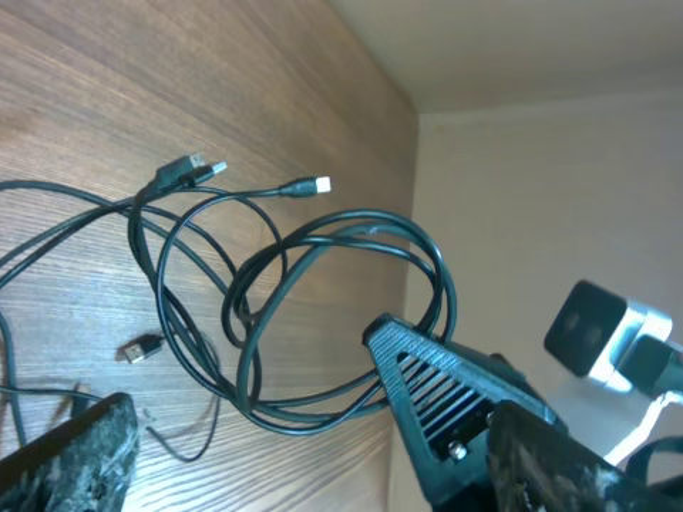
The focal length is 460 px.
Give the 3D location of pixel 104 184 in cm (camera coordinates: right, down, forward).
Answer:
(-17.1, -5.2, 32.4)

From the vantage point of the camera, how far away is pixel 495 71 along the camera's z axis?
0.765m

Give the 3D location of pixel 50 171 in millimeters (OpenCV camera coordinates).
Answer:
(-189, -55, 290)

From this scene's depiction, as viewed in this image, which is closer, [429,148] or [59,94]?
[59,94]

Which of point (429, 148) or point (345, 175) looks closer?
point (345, 175)

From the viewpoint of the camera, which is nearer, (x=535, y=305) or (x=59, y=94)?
(x=59, y=94)

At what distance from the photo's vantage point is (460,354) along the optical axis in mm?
203

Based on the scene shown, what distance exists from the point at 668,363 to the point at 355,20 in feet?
1.988

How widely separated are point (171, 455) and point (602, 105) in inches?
33.17

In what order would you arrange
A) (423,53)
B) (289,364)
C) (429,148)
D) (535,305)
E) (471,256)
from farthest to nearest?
(429,148), (471,256), (535,305), (423,53), (289,364)

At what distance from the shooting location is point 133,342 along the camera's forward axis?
352 mm

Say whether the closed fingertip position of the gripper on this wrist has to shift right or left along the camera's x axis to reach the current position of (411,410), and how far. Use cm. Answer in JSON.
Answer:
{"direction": "right", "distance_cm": 3.6}

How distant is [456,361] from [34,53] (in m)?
0.307

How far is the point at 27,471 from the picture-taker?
0.194 ft

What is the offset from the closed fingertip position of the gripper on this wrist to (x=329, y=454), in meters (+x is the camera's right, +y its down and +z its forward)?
(-0.012, 0.245, 0.551)

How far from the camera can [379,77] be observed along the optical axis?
2.464 ft

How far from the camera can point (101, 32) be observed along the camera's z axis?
317 mm

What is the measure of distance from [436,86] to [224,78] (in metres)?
0.501

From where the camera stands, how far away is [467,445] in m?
0.199

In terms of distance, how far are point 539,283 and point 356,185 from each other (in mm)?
365

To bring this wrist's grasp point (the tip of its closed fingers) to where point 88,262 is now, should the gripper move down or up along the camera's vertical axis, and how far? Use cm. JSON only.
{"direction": "up", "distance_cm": 2.9}

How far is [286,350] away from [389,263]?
33.1 cm

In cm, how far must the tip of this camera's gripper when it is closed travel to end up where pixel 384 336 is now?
11.0

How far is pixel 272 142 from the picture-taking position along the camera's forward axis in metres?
0.503

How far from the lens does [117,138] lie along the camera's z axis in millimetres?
332

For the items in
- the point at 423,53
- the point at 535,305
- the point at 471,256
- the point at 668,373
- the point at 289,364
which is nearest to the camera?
the point at 668,373

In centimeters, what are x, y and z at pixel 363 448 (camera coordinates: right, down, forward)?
(3.5, 31.4, 75.1)
